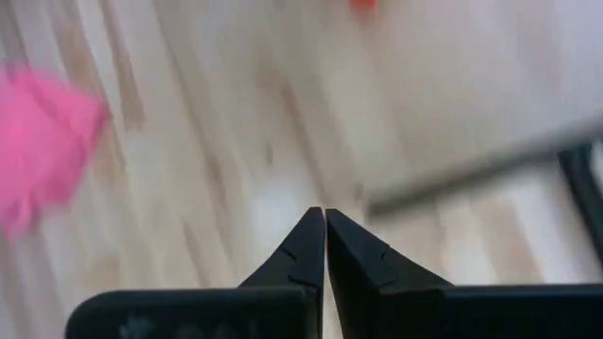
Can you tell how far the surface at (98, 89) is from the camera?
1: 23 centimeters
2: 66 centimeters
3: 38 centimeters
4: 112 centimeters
3
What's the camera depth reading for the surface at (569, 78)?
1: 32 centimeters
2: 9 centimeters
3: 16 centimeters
1
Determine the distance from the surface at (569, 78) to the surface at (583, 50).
3 centimeters
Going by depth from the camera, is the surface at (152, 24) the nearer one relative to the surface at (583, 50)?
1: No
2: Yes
1
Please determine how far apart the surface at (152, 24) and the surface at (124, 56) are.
5 centimeters
